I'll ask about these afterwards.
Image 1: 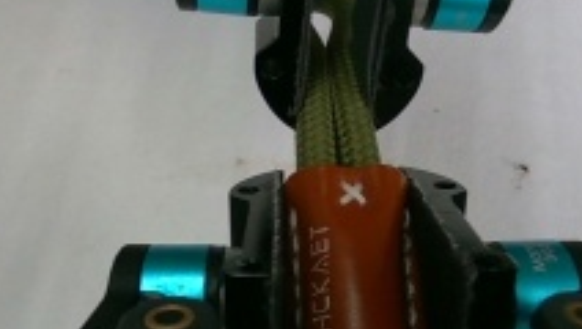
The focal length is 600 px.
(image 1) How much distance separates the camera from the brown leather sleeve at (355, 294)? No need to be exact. Around 8 centimeters
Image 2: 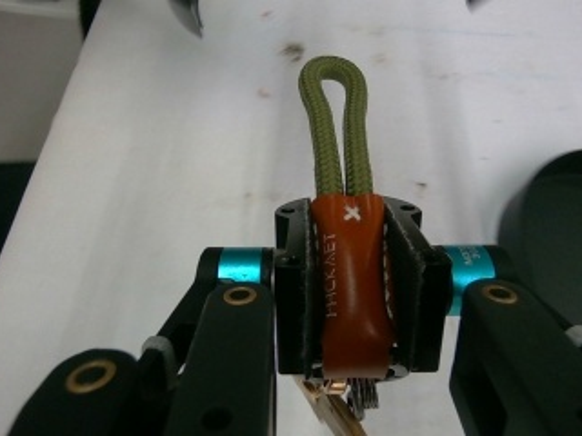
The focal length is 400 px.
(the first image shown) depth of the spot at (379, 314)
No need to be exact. Around 8 centimeters
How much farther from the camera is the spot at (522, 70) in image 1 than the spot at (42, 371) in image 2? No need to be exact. 8 centimeters
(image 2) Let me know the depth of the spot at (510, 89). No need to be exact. Around 32 centimeters
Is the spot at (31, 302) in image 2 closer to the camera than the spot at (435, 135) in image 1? Yes
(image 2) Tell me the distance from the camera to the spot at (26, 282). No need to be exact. Around 22 centimeters
